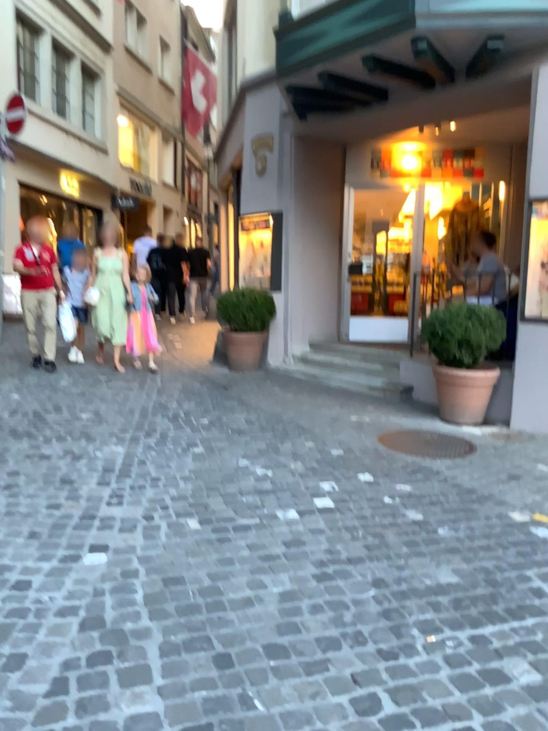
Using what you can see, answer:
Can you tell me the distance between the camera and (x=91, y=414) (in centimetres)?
461

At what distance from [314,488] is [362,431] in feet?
4.01

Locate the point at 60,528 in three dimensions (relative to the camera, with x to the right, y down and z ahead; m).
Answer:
(-1.02, 0.82, 2.89)

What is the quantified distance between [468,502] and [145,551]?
1.81 metres

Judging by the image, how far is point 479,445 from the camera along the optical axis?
450cm

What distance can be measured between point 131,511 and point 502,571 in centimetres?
180

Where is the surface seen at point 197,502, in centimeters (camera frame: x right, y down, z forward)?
(-41, 79, 327)

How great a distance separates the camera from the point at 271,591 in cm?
239

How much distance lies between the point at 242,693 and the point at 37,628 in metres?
0.80

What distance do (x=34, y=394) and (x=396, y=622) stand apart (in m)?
3.67

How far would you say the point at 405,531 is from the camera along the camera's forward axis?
3.00 meters

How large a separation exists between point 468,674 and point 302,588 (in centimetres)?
71

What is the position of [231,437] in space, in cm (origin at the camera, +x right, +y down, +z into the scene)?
(-30, 58, 440)

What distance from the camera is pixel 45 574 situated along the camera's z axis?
2.45 meters

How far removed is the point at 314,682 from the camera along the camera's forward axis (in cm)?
183

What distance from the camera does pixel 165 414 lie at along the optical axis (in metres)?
4.77

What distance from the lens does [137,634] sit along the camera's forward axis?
206 cm

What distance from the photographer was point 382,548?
2812 millimetres
